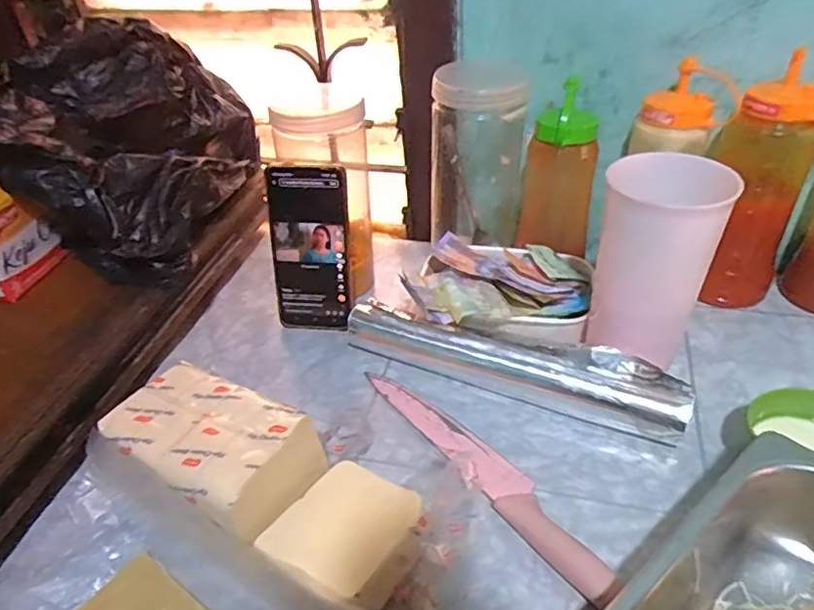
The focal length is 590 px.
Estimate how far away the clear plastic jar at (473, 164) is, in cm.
62.1
